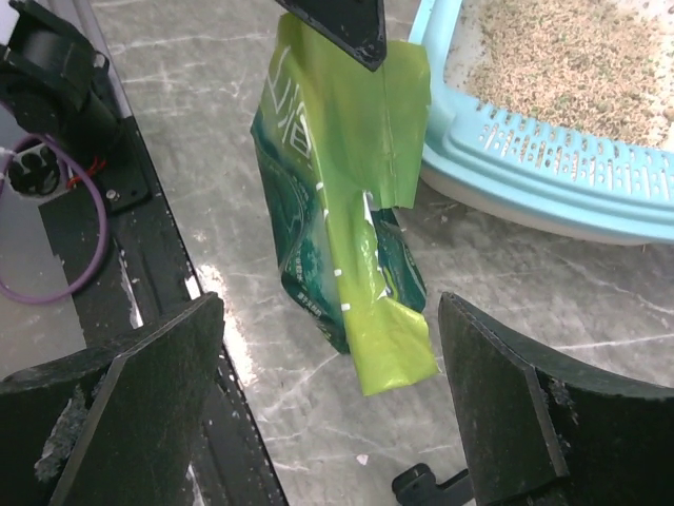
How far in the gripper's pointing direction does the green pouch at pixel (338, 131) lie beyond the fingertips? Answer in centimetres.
13 cm
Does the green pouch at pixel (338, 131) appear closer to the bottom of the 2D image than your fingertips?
no
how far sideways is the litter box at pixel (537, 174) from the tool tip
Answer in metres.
right: 0.16 m
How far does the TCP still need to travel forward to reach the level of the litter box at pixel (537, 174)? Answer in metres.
0.18 m
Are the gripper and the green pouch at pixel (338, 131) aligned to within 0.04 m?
yes
